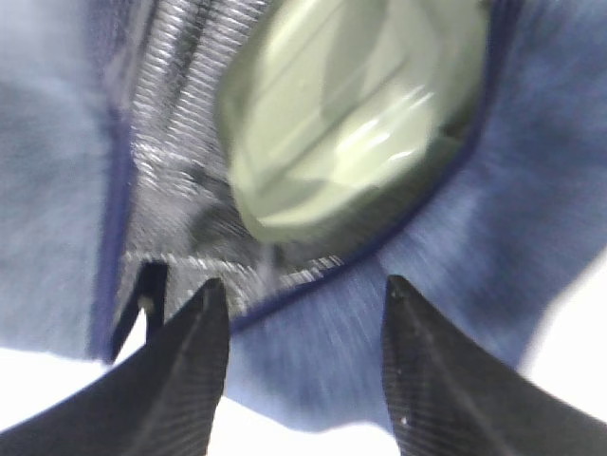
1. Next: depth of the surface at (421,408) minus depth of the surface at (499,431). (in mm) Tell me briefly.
It's 26 millimeters deeper.
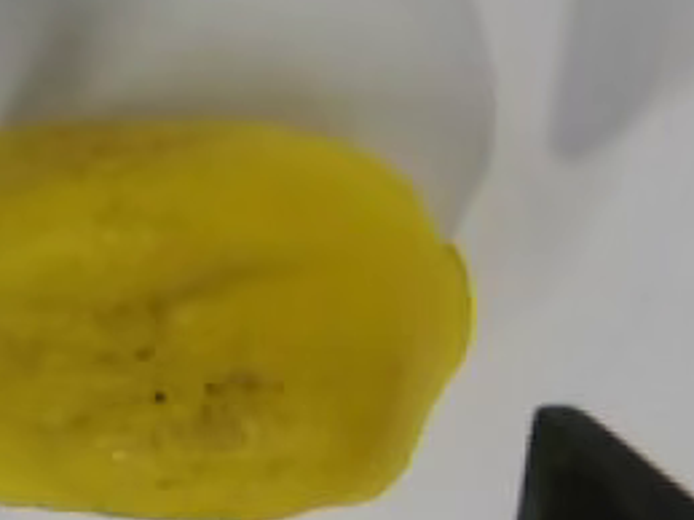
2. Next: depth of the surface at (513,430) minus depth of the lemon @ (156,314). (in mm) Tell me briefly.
It's 61 millimeters deeper.
